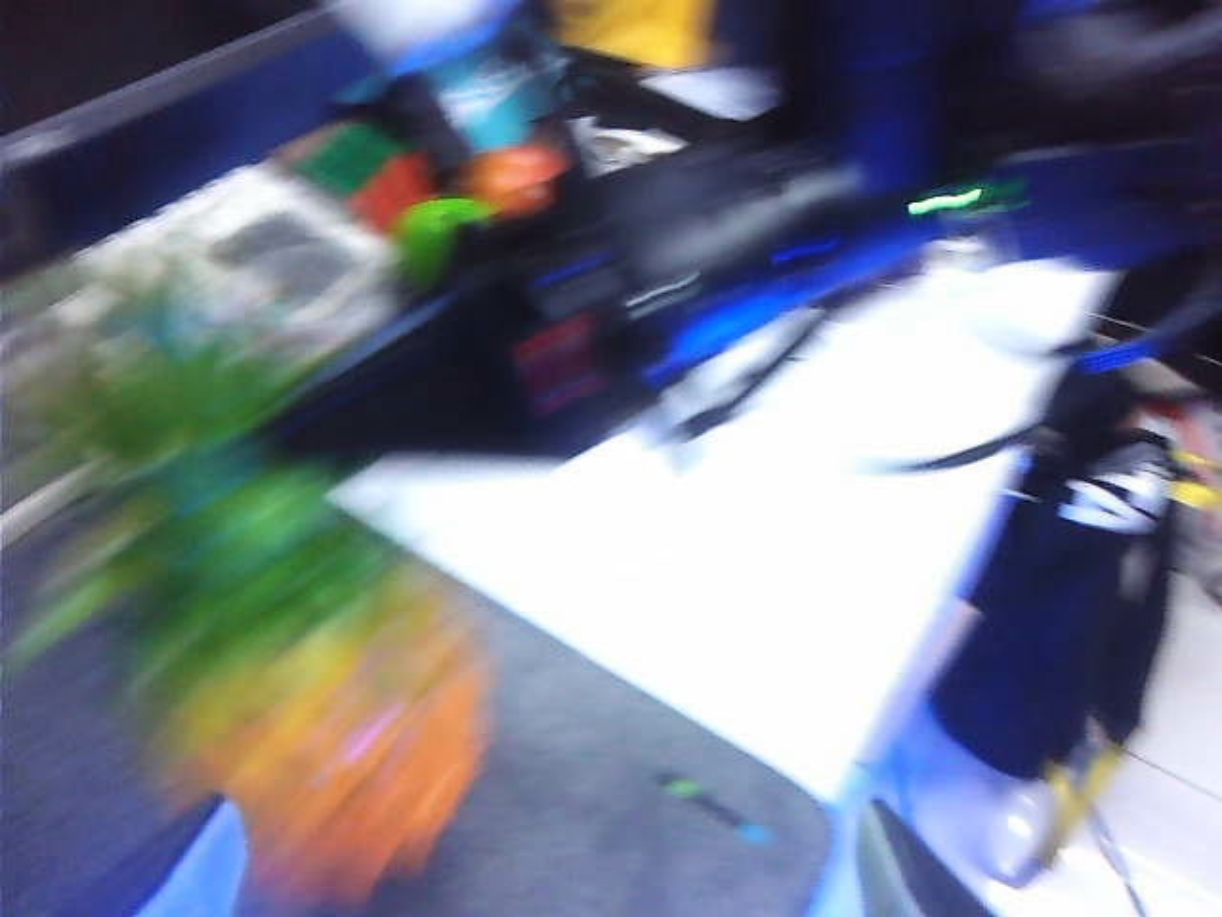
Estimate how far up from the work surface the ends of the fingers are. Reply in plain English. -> The tips are 0.302 m up.
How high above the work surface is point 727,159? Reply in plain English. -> Its height is 0.282 m.
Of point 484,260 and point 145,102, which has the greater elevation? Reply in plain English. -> Point 484,260 is higher.
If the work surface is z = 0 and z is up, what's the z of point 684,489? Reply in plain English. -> Its height is 0.000 m.
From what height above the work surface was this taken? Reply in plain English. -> It's 0.398 m up.
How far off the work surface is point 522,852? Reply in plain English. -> Its height is 0.026 m.
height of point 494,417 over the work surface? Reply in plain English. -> It's 0.230 m up.
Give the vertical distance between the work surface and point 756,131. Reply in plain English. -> Its height is 0.284 m.
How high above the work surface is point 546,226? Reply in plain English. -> Its height is 0.274 m.
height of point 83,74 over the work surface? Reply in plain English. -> Its height is 0.195 m.
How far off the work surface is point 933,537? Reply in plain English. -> It's 0.000 m up.
